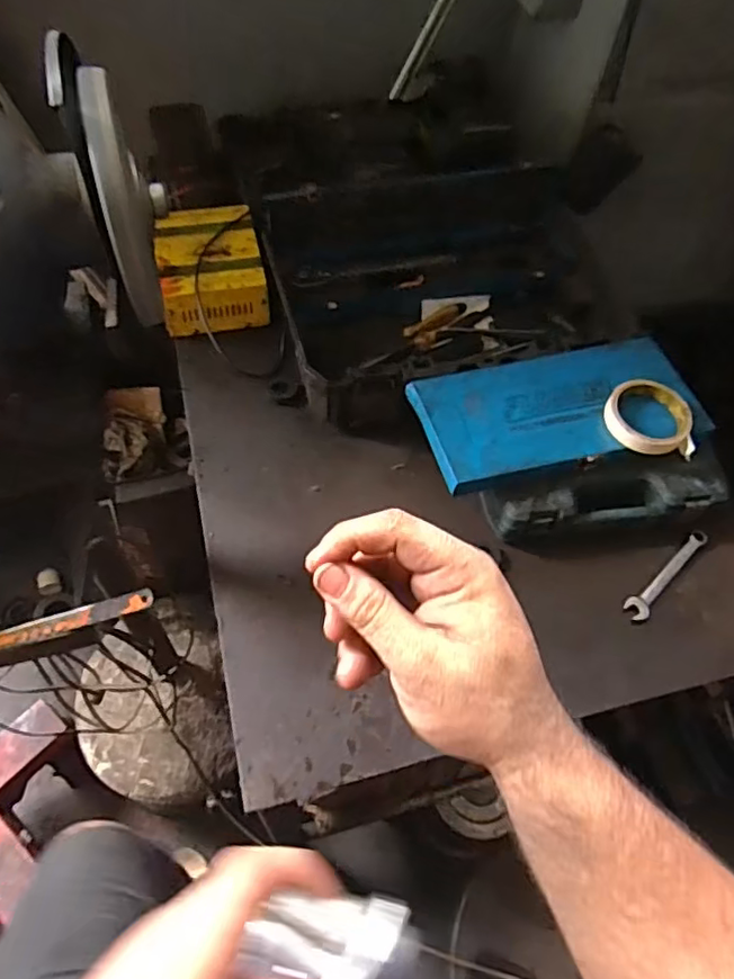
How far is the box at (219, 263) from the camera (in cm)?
88.0
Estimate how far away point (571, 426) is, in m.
0.728
